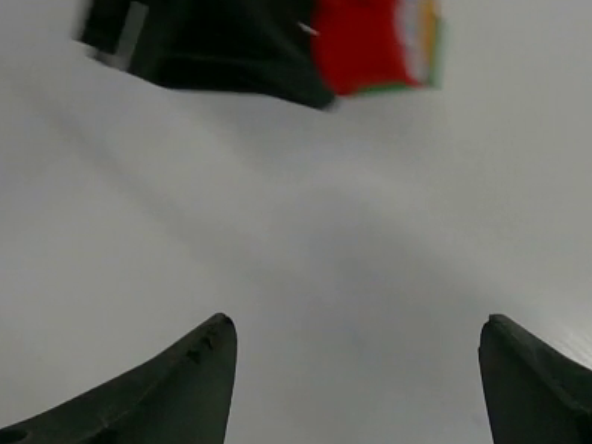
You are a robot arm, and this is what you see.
Of the spot at (160, 292) and the spot at (416, 231), the lower depth value goes to the spot at (416, 231).
When the spot at (103, 227) and the spot at (372, 239) are compared by camera distance, the farther is the spot at (103, 227).
In this image, the depth of the spot at (9, 189) is roughly four hundred seventy-nine millimetres.
The camera is separated from the spot at (296, 279) by three hundred eighty millimetres.
From the look of it, the spot at (406, 134) is three hundred seventy-four millimetres from the camera.
In the real scene, the spot at (160, 292) and the spot at (103, 227) are separated by seventy millimetres, point to point.
